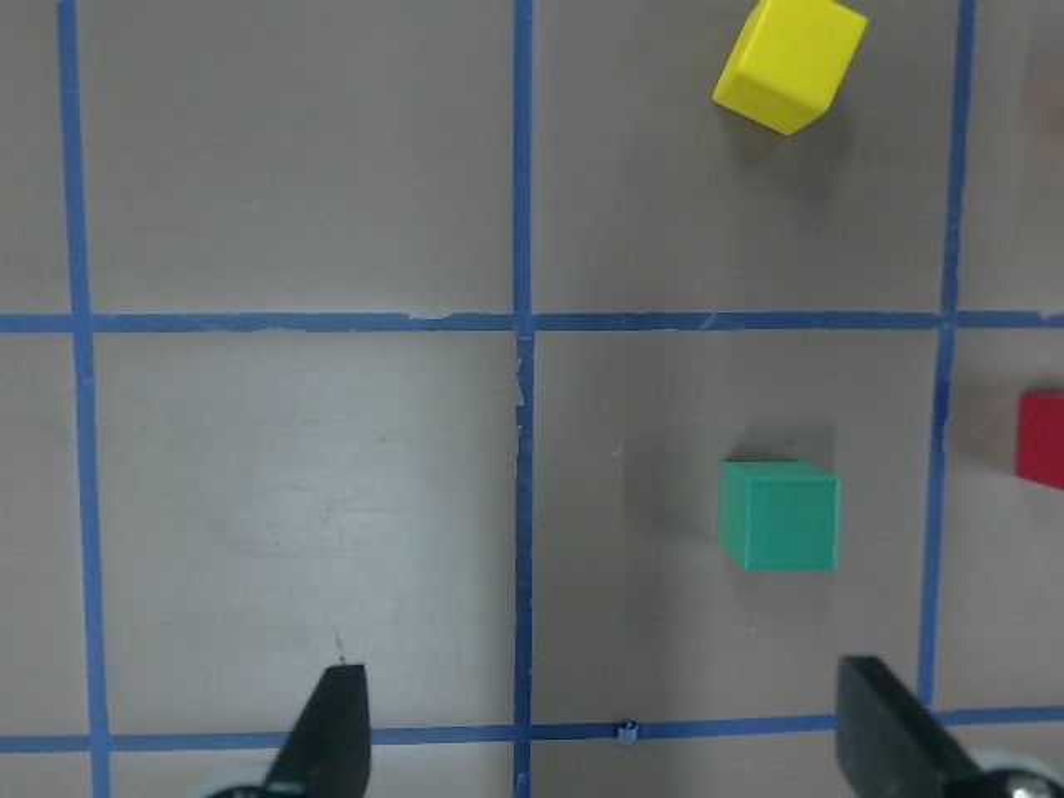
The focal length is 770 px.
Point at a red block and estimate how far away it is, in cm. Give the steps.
Location: (1039, 441)
Endpoints: (1039, 394), (1039, 482)
Span in the image = 482 − 394 = 88 px
Real span ≈ 5.0 cm
Distance = focal length × real span ÷ span in the image = 770 × 5.0 ÷ 88 = 43.8 cm
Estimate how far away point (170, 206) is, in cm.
41.6
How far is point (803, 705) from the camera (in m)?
0.46
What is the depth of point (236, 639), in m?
0.44
